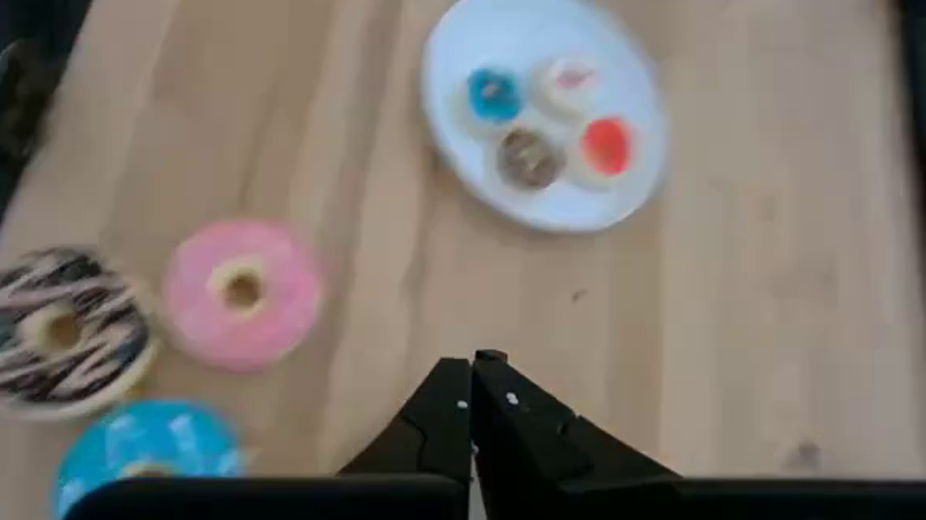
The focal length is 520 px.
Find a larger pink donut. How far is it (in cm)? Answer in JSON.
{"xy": [241, 329], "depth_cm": 27.5}
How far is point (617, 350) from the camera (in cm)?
36.9
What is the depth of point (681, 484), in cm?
3.5
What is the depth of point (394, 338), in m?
0.321
